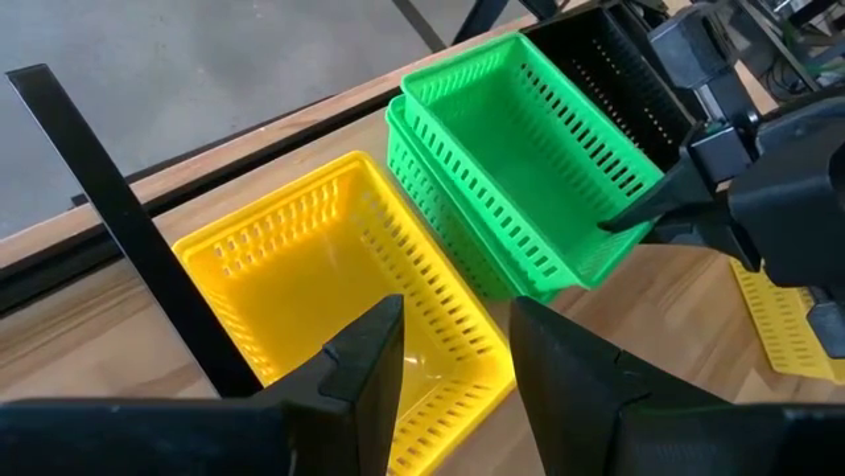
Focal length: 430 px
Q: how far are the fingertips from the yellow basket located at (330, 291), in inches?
6.8 in
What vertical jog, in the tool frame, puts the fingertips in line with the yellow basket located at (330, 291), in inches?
down by 2.5 in
